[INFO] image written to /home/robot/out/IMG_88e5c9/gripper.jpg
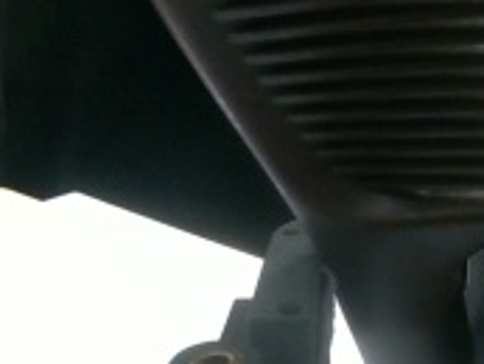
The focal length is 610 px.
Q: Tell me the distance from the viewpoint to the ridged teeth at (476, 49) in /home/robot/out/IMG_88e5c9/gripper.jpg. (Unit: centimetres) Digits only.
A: 6.0
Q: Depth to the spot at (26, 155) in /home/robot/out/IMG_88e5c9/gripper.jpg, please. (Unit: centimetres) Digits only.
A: 154.2
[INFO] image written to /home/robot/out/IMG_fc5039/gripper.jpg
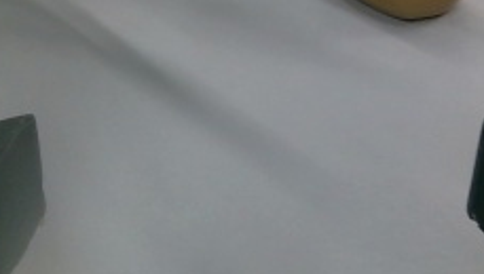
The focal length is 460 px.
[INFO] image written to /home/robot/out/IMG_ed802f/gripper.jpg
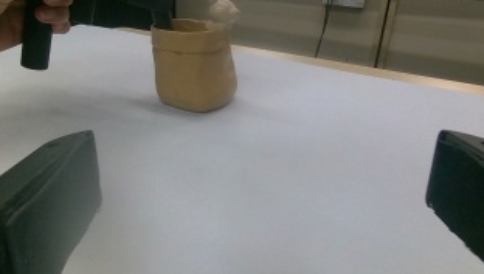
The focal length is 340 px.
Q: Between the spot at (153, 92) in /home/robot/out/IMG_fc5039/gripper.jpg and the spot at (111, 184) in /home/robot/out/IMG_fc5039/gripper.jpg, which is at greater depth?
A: spot at (153, 92) in /home/robot/out/IMG_fc5039/gripper.jpg
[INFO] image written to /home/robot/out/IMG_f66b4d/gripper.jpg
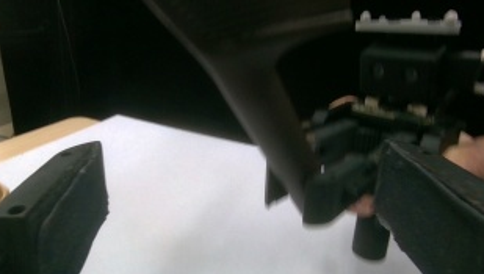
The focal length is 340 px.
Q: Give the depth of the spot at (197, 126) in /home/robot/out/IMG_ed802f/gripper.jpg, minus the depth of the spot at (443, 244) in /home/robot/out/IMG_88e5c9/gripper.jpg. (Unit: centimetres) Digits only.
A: 23.6
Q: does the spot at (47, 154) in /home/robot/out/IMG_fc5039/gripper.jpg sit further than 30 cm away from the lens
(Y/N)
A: N
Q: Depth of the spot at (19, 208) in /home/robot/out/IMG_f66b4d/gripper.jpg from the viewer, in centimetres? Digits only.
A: 6.0
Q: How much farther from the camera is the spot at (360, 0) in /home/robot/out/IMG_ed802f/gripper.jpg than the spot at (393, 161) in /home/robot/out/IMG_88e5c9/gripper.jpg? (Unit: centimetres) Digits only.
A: 126.9
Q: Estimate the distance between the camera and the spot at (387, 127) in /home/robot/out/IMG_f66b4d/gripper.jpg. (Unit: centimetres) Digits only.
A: 21.0
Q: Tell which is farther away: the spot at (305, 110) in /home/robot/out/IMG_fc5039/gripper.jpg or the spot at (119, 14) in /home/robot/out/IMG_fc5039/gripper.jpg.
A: spot at (119, 14) in /home/robot/out/IMG_fc5039/gripper.jpg
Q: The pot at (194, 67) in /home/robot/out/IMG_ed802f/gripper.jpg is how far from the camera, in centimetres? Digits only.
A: 30.5
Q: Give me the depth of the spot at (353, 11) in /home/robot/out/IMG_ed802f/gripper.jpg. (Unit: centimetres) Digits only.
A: 138.6
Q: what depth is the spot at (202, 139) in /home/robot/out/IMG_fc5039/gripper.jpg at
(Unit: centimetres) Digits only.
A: 20.7
